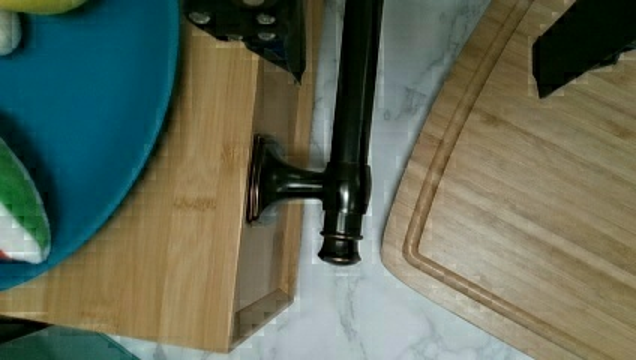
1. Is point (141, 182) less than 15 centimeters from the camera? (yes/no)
No.
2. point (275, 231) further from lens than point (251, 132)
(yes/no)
Yes.
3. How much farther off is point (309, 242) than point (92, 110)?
Behind point (92, 110), at a greater camera distance, sits point (309, 242), by 11.4 centimeters.
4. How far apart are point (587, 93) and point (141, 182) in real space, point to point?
Point (587, 93) and point (141, 182) sit about 28.0 centimeters from each other.
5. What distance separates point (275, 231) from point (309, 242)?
distance from point (275, 231) to point (309, 242) is roughly 5.4 centimeters
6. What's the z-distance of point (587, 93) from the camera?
The camera depth at point (587, 93) is 30.5 centimeters.
